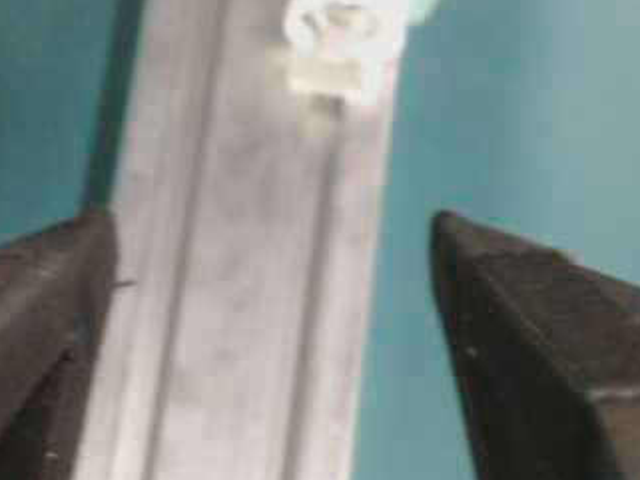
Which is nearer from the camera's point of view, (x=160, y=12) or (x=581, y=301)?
(x=581, y=301)

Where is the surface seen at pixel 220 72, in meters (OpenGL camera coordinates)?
(-0.023, 0.039, -0.293)

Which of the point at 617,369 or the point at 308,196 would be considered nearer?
the point at 617,369

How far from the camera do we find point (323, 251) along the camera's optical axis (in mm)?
288

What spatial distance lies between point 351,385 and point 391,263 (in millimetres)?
39

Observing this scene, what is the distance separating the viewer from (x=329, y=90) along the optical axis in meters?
0.291

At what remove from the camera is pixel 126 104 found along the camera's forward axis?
287 millimetres

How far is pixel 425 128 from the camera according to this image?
316 mm

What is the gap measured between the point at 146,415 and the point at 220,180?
55 millimetres

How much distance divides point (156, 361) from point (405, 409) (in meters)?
0.062

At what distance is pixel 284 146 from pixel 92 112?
5.1 centimetres

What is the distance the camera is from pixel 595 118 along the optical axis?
32.1cm

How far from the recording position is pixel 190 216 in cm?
28.5

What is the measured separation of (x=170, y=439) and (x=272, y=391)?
0.95 inches

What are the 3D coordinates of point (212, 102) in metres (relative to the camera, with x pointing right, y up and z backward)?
(-0.025, 0.032, -0.291)

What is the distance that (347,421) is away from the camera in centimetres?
27.8

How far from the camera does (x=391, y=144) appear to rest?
0.314 meters

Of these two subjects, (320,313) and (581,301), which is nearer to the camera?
(581,301)

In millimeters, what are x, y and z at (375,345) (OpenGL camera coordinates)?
(13, -25, -303)

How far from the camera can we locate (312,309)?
0.284 meters

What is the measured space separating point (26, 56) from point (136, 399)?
0.301 feet
